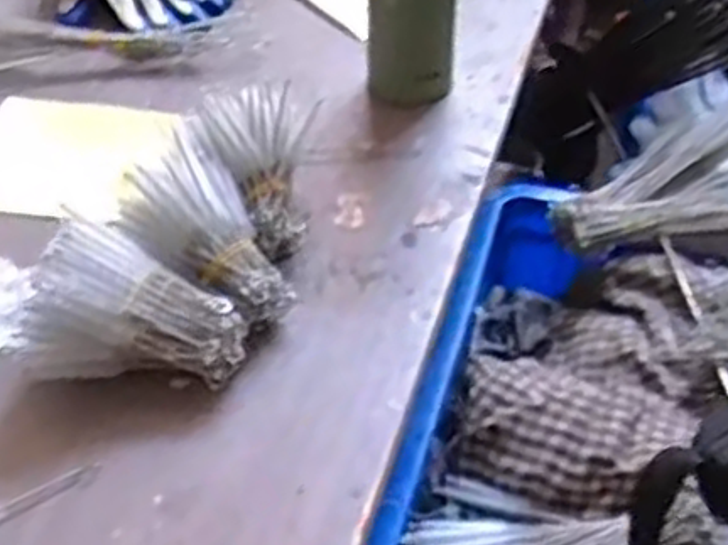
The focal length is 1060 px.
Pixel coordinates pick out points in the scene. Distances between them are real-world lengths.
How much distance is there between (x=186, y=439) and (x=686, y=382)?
0.361 m

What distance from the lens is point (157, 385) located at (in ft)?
1.858

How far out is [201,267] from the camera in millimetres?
587

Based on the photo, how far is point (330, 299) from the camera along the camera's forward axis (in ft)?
2.018

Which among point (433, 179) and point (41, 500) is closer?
point (41, 500)

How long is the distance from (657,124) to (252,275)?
21.65 inches

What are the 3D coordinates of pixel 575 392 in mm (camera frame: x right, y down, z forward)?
(137, 77, 705)

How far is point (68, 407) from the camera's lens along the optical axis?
1.833 feet

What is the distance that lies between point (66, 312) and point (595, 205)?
46.2 centimetres

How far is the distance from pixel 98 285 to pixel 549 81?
0.926 meters

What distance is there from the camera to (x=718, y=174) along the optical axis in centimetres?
85.6

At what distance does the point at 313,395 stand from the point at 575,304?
343 millimetres

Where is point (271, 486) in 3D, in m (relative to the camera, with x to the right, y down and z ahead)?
(-0.045, 0.103, 0.520)

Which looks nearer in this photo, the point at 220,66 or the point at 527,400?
the point at 527,400

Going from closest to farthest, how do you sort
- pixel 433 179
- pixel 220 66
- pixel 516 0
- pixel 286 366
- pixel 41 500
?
1. pixel 41 500
2. pixel 286 366
3. pixel 433 179
4. pixel 220 66
5. pixel 516 0

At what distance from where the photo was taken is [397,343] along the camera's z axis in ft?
1.925

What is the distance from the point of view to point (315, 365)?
575 mm

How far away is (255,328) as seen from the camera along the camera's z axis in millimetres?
580

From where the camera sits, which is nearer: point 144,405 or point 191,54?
point 144,405

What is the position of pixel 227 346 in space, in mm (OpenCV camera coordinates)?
(-72, 39, 555)

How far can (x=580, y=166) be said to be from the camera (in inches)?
55.04

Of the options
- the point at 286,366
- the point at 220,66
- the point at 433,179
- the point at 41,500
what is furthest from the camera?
the point at 220,66

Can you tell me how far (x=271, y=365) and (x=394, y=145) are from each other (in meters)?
0.213
